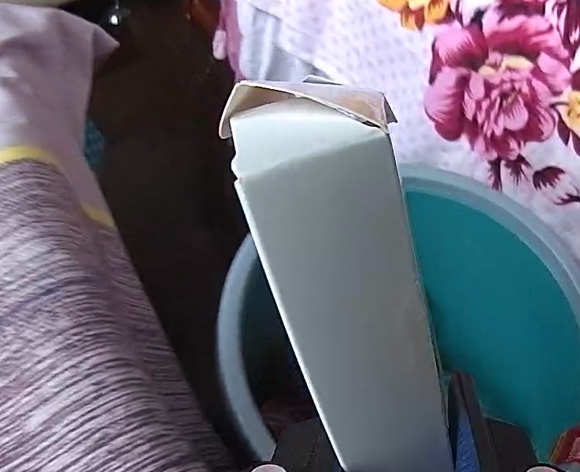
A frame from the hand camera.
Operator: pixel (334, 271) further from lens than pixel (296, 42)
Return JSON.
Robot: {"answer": false}
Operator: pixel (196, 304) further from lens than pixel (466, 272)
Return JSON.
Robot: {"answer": true}
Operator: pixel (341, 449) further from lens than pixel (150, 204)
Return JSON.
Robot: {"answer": false}
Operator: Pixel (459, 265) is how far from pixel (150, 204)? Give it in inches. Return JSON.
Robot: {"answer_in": 26.6}
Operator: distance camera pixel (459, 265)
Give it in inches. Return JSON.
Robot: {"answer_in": 13.8}
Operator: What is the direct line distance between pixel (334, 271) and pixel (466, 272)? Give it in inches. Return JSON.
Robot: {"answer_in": 12.1}
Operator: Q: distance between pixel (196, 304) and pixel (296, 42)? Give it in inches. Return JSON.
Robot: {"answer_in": 19.5}
